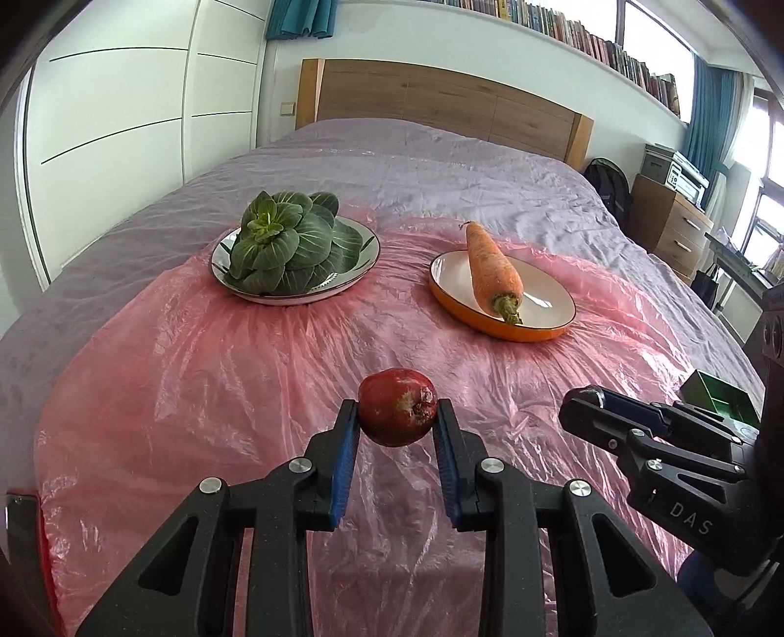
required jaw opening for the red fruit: 29 mm
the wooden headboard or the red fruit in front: the red fruit
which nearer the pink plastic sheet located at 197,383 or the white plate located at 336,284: the pink plastic sheet
